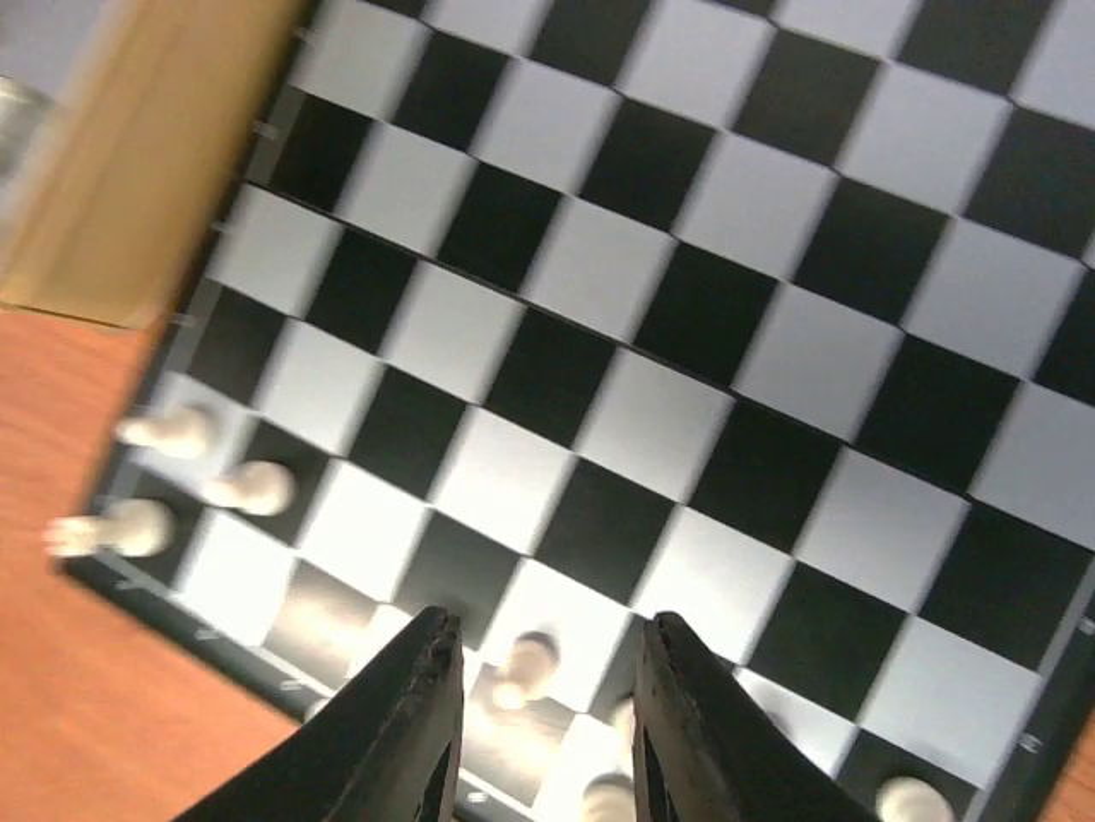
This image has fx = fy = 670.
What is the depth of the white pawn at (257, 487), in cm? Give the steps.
Actual span ≈ 2.3 cm
Edges: (215, 479), (293, 495)
Span in pixels = √((293 - 215)² + (495 - 479)²) = 80 px
Depth = focal length × actual span / span in pixels = 670 × 2.3 / 80 = 19.3 cm
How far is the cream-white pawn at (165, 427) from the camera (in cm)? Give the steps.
Actual span ≈ 1.3 cm
Edges: (165, 411), (165, 454)
Span in pixels = 454 - 411 = 43 px
Depth = focal length × actual span / span in pixels = 670 × 1.3 / 43 = 20.3 cm
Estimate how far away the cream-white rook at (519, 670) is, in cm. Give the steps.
Actual span ≈ 1.2 cm
Edges: (505, 663), (547, 684)
Span in pixels = √((547 - 505)² + (684 - 663)²) = 47 px
Depth = focal length × actual span / span in pixels = 670 × 1.2 / 47 = 17.1 cm
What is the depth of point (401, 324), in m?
0.20
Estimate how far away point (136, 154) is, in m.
0.19
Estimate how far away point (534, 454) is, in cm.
18.7
